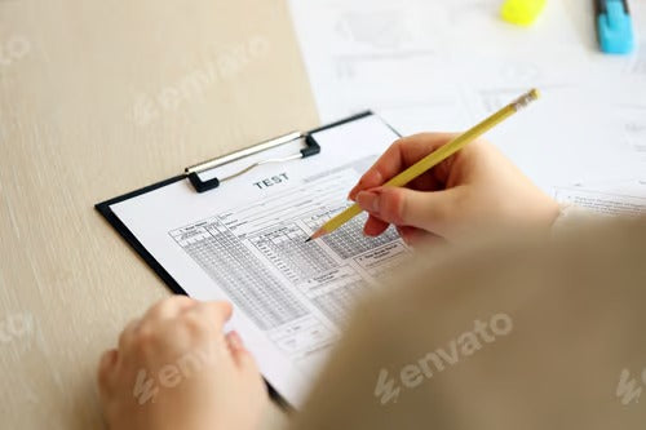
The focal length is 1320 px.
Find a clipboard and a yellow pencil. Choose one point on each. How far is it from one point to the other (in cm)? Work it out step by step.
Clipboard: pixel (211, 186), depth ≈ 102.1 cm
Yellow pencil: pixel (434, 156), depth ≈ 97.2 cm
Gap in the image plane ≈ 17.0 cm
Depth gap = 102.1 − 97.2 = 4.9 cm
Distance = √(gap in the image plane² + depth gap²) = √(17.0² + 4.9²) = 17.7 cm
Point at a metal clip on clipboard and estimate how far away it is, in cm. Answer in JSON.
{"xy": [247, 153], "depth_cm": 105.6}
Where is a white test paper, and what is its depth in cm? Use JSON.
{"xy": [274, 248], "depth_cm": 97.5}
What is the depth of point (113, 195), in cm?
101.2
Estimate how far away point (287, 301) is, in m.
0.94
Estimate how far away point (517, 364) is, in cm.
63.8
